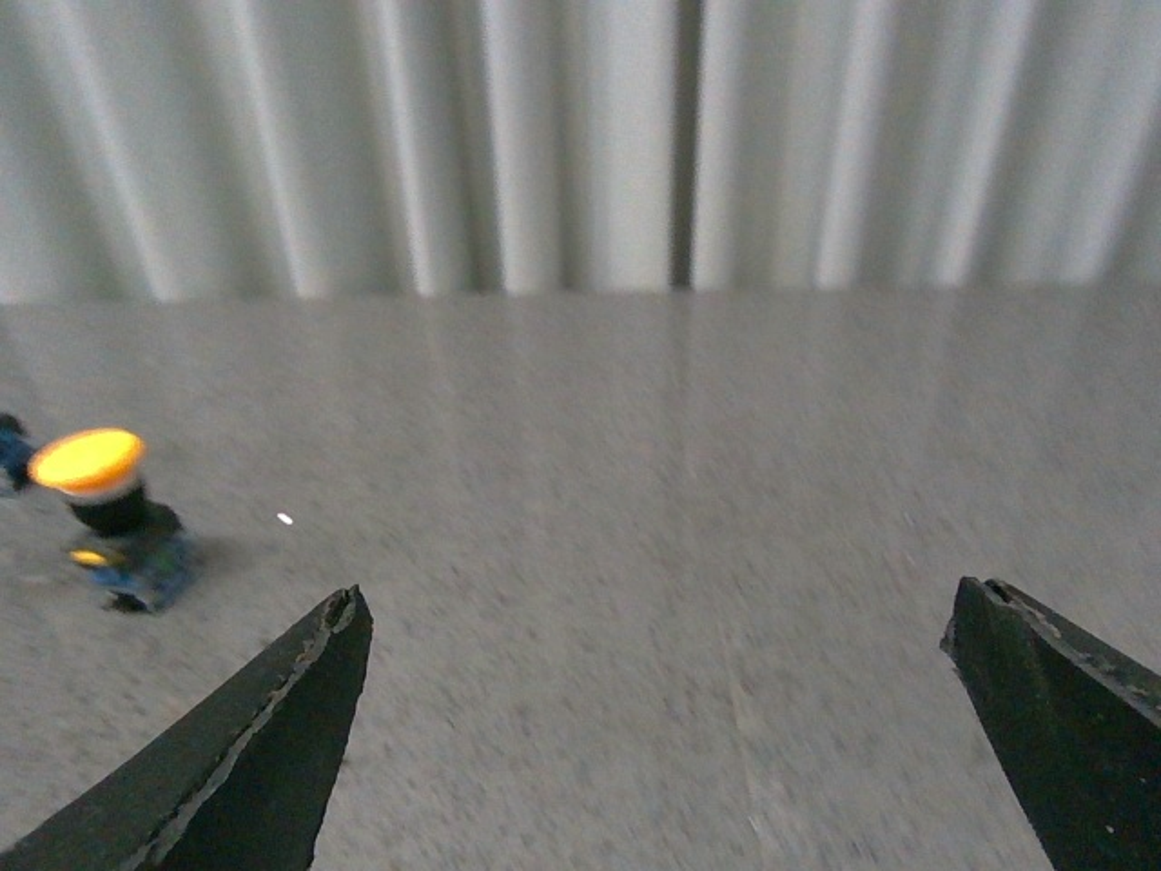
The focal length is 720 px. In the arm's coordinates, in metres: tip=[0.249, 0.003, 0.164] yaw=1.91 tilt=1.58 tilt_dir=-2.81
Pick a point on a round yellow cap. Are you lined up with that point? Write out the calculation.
Round yellow cap: at (86, 461)
Where the gripper would land, going straight down: below the picture
Gap right in the picture: about -0.211 m
Gap up in the picture: about 0.173 m
Picture right, in the arm's axes = (cos(yaw), sin(yaw)) = (cos(1.91), sin(1.91)) = (-0.333, 0.943)
Picture up, in the arm's axes = (-sin(yaw), cos(yaw)) = (-0.943, -0.333)
Move = gap right * picture right + gap up * picture up = -0.211 * (-0.333, 0.943) + 0.173 * (-0.943, -0.333) = (-0.093, -0.257) m
Goal = tip + move = (0.249, 0.003) + (-0.093, -0.257) = (0.156, -0.254) m
Length of the move = sqrt((-0.093)^2 + (-0.257)^2) = 0.273 m
Lined up (within 0.02 m)? 0.273 >= 0.02, so no
